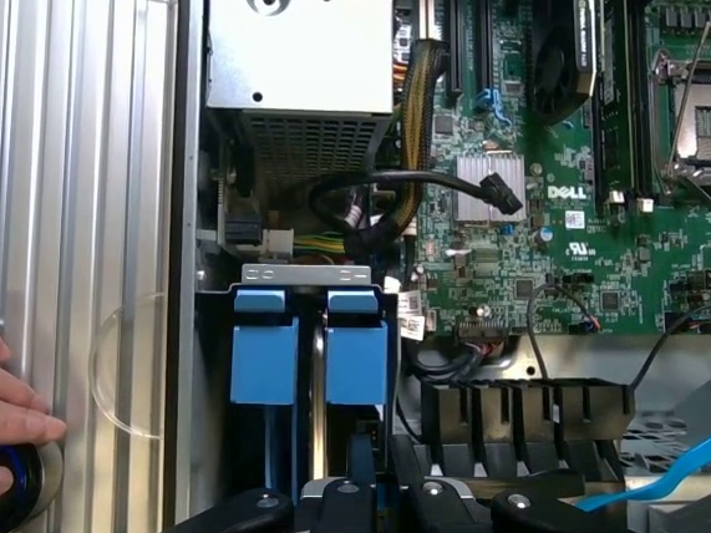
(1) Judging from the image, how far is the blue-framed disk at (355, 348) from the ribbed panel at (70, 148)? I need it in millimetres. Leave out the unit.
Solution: 268
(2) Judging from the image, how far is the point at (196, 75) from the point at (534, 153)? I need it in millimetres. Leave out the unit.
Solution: 242
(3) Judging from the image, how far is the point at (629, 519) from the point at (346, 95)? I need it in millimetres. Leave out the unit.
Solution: 231
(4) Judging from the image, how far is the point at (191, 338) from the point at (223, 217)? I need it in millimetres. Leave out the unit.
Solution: 50
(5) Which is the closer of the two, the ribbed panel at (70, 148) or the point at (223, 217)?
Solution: point at (223, 217)
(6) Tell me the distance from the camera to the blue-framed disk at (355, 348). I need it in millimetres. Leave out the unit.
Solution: 169
